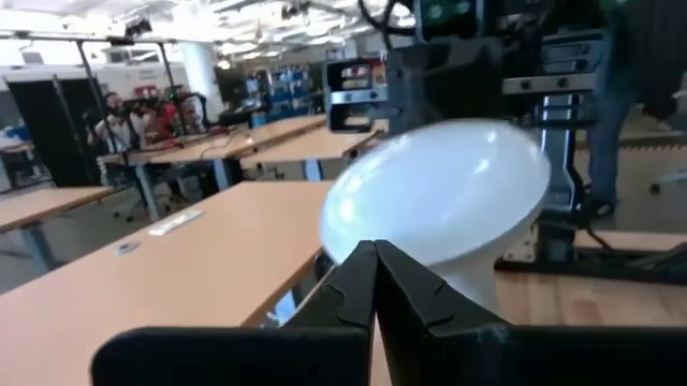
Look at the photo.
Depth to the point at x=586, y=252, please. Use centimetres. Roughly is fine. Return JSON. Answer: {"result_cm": 58}
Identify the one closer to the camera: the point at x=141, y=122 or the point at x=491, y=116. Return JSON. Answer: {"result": "point at x=491, y=116"}
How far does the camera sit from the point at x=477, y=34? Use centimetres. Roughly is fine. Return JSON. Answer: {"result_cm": 24}
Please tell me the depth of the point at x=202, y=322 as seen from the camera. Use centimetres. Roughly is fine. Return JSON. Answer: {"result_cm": 64}
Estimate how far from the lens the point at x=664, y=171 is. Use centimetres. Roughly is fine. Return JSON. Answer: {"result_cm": 277}
